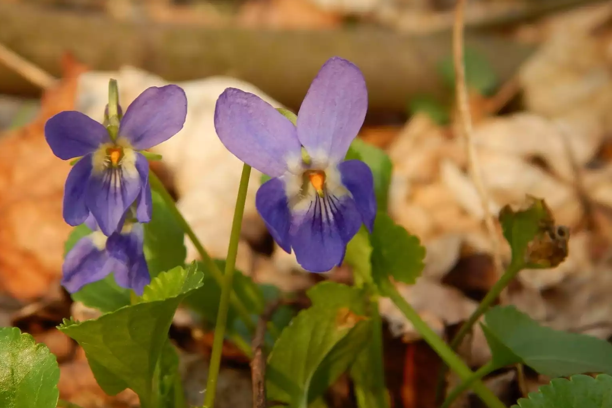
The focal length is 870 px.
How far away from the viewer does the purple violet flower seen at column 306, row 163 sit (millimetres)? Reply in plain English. The estimated depth of the purple violet flower seen at column 306, row 163 from the camera is 86 millimetres.
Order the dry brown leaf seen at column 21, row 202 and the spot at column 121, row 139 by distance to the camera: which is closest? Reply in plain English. For the dry brown leaf seen at column 21, row 202 versus the spot at column 121, row 139, closer to the camera is the spot at column 121, row 139.
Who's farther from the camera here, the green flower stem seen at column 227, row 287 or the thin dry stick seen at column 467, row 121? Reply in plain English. Between the green flower stem seen at column 227, row 287 and the thin dry stick seen at column 467, row 121, the object deeper in the scene is the thin dry stick.
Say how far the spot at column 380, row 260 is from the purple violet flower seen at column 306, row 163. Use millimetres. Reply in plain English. Between the spot at column 380, row 260 and the purple violet flower seen at column 306, row 163, the distance is 20 millimetres.
